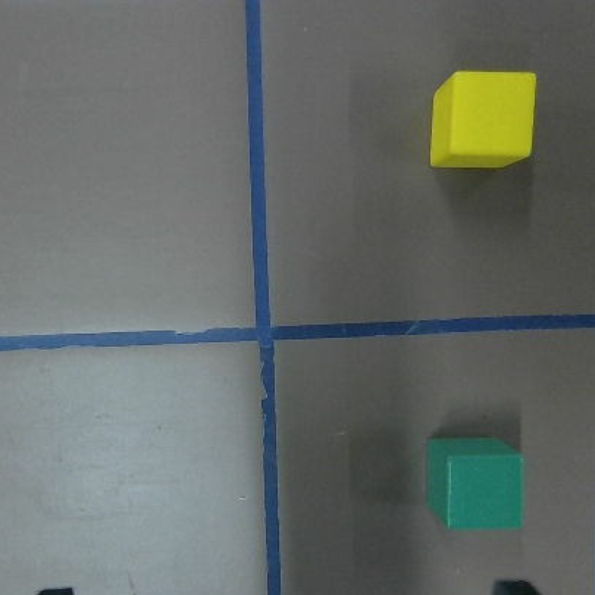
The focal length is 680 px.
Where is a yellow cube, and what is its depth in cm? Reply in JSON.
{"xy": [484, 109], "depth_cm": 41.4}
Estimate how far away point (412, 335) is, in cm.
47.9
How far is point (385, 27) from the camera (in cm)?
45.5
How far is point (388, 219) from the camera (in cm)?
47.0
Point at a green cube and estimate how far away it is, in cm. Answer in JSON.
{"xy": [475, 473], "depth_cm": 44.3}
